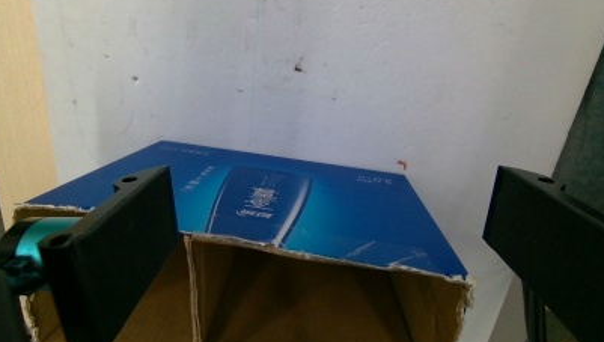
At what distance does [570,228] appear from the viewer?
72 mm

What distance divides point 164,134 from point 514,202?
301mm

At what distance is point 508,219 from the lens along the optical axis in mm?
92

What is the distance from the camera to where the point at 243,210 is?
0.20 m

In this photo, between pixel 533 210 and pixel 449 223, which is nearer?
pixel 533 210

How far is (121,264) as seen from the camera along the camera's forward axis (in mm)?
72

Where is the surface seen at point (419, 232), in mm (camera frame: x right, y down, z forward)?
(74, 39, 205)

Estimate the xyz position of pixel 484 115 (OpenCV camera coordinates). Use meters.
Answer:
(0.167, -0.051, 0.298)

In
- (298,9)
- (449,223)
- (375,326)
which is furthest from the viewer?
(449,223)

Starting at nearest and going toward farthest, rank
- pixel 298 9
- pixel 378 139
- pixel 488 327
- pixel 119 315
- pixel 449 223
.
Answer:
pixel 119 315, pixel 298 9, pixel 378 139, pixel 449 223, pixel 488 327

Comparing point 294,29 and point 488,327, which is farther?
point 488,327

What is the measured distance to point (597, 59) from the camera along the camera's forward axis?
0.28m

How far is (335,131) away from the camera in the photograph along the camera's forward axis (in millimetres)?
308

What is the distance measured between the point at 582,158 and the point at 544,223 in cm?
38.6

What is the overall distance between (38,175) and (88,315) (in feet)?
1.25

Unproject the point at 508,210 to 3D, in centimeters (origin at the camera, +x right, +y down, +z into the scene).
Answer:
(5.8, 1.1, 9.1)

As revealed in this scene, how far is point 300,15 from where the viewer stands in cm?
27.9

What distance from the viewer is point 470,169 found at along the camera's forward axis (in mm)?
314

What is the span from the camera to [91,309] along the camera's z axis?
0.205 feet

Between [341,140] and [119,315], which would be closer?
[119,315]

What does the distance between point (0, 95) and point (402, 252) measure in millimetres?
408

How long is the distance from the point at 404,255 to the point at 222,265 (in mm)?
160

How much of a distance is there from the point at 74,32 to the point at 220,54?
13.4 centimetres
